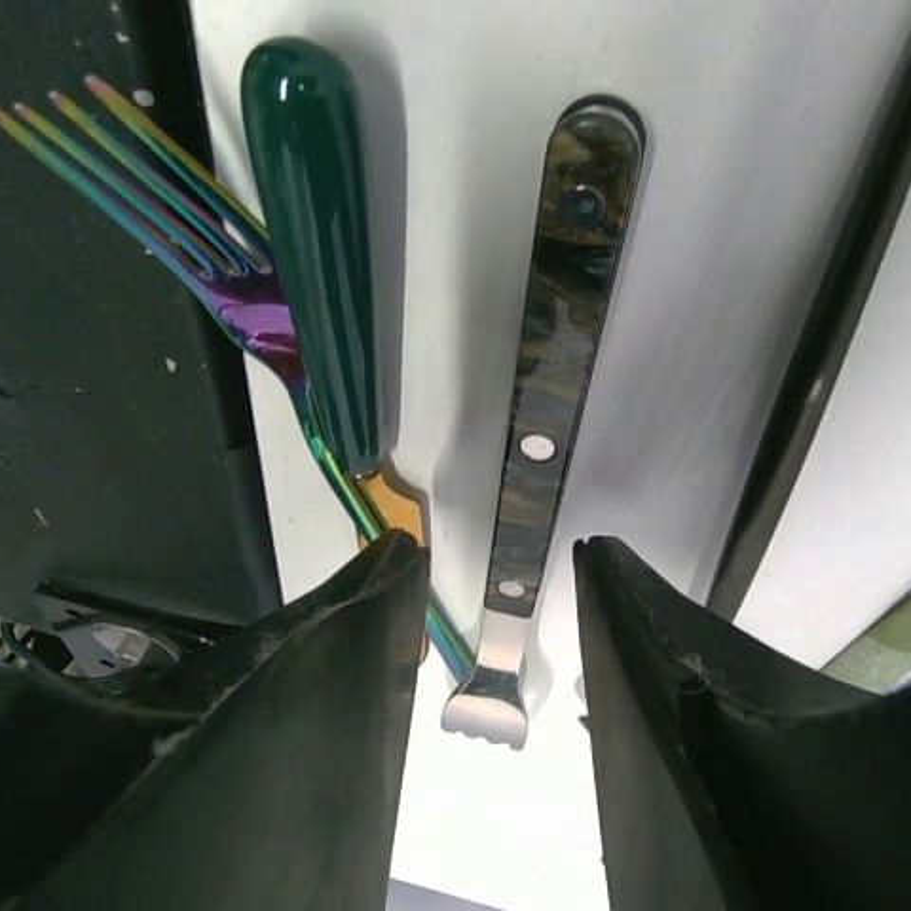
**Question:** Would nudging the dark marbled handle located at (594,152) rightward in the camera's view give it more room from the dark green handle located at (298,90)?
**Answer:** yes

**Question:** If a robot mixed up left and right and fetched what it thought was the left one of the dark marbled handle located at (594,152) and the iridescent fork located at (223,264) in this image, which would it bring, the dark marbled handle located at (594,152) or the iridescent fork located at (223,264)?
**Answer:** the dark marbled handle

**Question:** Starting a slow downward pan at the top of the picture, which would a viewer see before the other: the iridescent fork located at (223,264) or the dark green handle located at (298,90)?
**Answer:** the dark green handle

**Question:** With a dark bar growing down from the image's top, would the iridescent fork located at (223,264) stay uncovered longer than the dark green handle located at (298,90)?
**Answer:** yes

